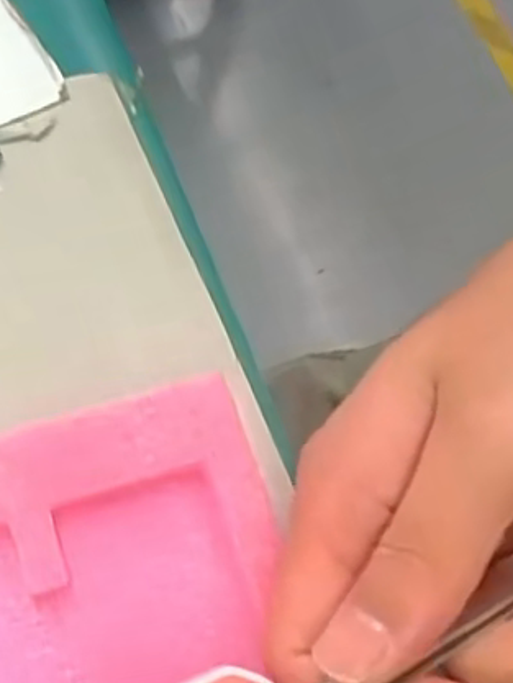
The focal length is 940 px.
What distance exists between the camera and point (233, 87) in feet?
4.579

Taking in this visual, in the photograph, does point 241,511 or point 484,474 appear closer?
point 484,474

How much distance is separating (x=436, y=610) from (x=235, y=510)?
0.221 ft

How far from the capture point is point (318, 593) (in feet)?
0.701

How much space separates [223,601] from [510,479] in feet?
0.285

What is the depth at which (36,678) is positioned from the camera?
23.0 centimetres

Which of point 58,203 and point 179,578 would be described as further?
point 58,203

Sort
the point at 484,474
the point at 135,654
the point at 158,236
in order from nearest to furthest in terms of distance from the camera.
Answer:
1. the point at 484,474
2. the point at 135,654
3. the point at 158,236

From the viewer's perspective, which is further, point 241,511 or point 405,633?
point 241,511

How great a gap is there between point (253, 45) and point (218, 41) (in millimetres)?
67

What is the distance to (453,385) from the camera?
0.672 feet

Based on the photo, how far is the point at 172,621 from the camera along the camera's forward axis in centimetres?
24.1

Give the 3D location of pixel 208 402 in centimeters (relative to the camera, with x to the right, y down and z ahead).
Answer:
(-1.3, 1.7, 25.9)

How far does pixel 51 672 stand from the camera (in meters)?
0.231

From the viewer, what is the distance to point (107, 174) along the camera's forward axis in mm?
310

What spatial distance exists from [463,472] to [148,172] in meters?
0.161

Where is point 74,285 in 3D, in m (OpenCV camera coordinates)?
(-0.058, -0.017, 0.295)

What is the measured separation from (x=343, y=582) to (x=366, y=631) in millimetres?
16

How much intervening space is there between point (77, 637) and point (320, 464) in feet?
0.260

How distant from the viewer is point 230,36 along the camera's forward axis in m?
1.428

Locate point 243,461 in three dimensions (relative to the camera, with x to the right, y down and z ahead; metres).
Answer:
(-0.004, 0.033, 0.254)

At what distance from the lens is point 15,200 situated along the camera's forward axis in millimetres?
301

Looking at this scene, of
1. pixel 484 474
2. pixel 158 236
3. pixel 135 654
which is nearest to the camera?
pixel 484 474
